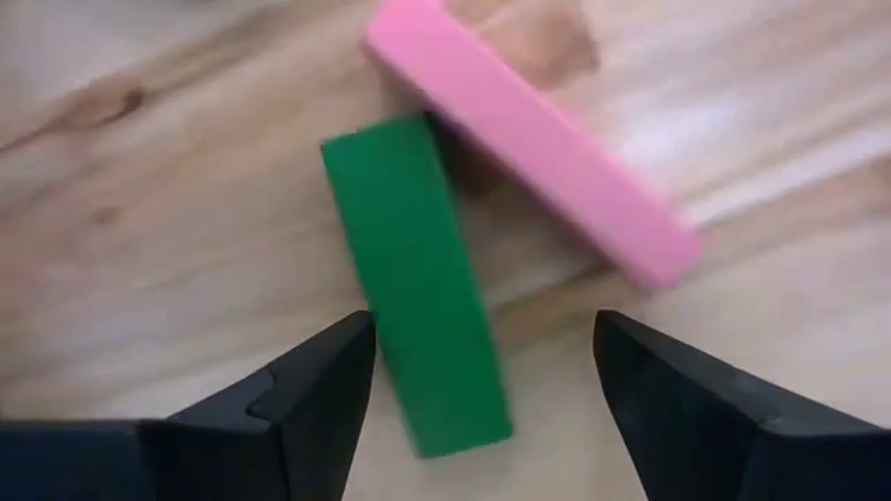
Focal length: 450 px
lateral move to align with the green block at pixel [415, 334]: left 2 cm
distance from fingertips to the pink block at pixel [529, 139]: 5 cm
